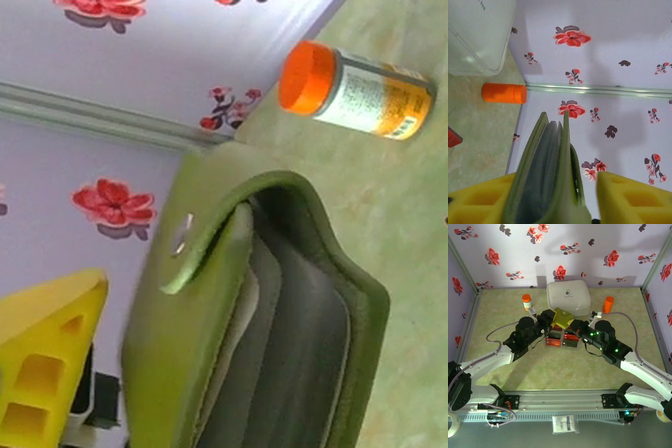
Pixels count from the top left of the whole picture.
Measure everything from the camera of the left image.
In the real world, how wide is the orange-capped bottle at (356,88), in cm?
5.0 cm
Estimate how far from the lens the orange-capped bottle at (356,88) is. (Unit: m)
0.447 m
